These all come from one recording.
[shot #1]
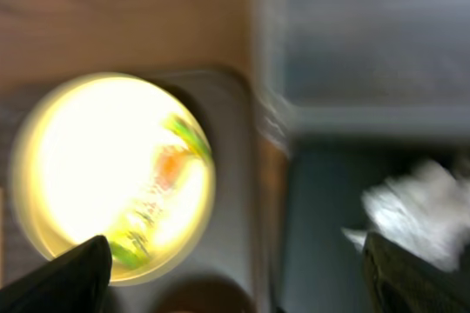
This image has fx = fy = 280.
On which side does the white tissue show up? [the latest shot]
right
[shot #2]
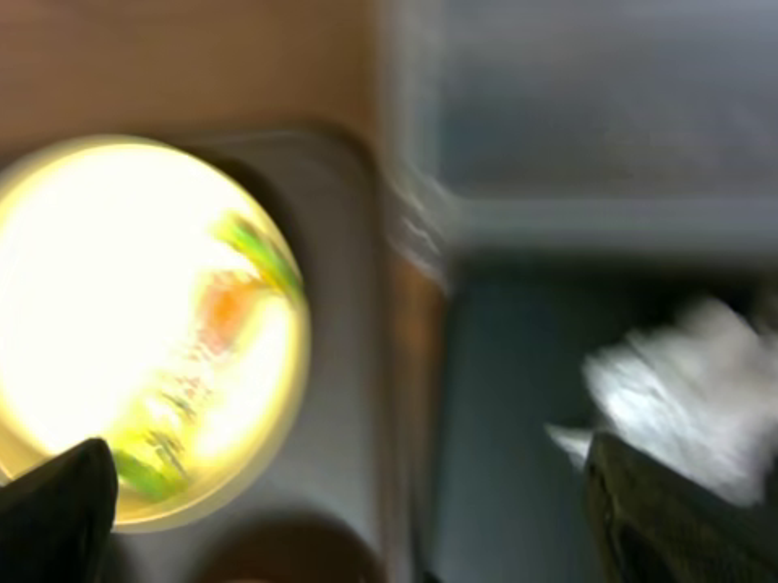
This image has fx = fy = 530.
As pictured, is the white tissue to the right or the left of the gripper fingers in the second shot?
right
